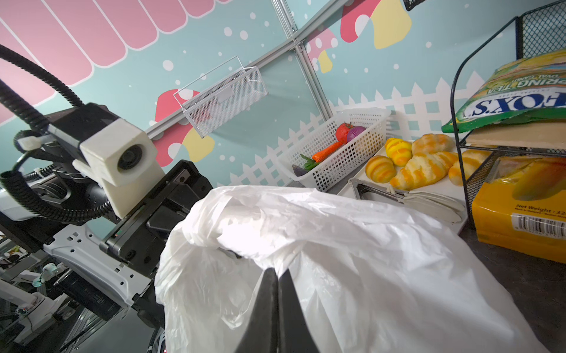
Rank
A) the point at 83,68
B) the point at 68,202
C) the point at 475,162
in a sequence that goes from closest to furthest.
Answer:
the point at 68,202
the point at 475,162
the point at 83,68

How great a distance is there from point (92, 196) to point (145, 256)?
4.72 inches

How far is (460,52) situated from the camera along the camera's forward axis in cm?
40.7

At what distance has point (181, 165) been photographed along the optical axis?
0.212 meters

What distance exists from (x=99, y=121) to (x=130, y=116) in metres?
0.635

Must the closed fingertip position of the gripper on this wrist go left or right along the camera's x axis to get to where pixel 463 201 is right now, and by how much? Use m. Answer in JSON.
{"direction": "right", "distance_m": 0.338}

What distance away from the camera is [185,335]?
0.135 meters

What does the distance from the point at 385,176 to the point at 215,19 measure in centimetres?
71.3

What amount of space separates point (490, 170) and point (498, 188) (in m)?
0.039

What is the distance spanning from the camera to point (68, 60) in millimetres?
560

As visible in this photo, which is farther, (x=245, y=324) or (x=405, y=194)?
(x=405, y=194)

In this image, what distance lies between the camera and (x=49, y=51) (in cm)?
54.3

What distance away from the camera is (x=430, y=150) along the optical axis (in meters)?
0.463

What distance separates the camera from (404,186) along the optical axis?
44.5cm

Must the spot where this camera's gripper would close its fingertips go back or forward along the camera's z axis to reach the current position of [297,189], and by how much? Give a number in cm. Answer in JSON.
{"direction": "forward", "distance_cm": 5.1}

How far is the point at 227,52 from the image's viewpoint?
0.704 m

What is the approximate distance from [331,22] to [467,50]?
0.367 metres

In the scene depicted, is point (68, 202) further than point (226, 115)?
No

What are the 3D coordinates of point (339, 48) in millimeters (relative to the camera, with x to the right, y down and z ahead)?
(199, -369, 648)

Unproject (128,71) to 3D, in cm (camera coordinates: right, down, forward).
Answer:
(-46.5, -28.3, 61.3)

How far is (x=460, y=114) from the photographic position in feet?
0.880

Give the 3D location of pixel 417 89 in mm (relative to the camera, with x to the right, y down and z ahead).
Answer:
(363, -194, 517)

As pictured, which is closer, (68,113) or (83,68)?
(68,113)

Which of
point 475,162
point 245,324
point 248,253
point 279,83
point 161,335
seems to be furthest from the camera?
point 279,83

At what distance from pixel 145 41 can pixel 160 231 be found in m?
0.693

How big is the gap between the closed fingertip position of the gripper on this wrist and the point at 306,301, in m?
0.020

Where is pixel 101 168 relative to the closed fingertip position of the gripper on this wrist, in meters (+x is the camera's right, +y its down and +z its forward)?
(-0.110, -0.051, 0.030)
